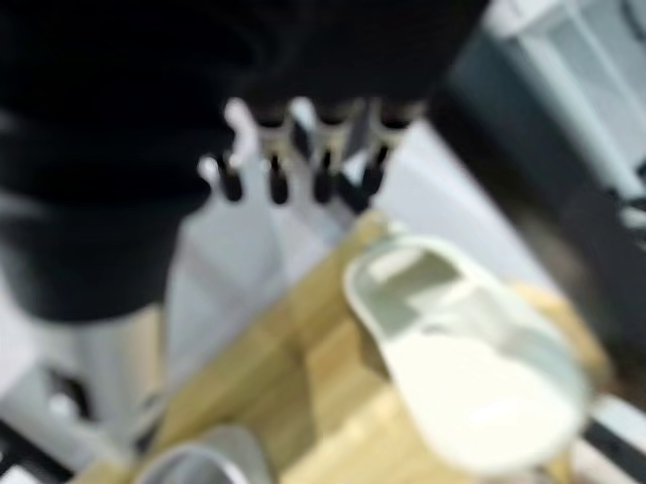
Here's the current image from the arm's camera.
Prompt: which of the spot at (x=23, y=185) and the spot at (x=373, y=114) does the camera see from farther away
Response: Of the two, the spot at (x=23, y=185) and the spot at (x=373, y=114), the farther is the spot at (x=373, y=114).

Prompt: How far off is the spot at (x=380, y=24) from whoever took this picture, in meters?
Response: As far as I can tell, the spot at (x=380, y=24) is 0.066 meters from the camera.

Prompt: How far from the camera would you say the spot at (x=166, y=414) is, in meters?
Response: Along the camera's viewing axis, the spot at (x=166, y=414) is 0.275 meters out.

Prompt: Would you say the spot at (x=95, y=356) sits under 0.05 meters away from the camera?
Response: no

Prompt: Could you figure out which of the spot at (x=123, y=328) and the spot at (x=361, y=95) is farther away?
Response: Between the spot at (x=123, y=328) and the spot at (x=361, y=95), the greater distance from the camera belongs to the spot at (x=361, y=95).

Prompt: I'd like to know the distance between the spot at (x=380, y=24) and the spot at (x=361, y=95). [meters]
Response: The direct distance between the spot at (x=380, y=24) and the spot at (x=361, y=95) works out to 0.024 meters.

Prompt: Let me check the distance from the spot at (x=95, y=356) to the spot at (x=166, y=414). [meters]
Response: The segment joining the spot at (x=95, y=356) and the spot at (x=166, y=414) has a length of 0.247 meters.

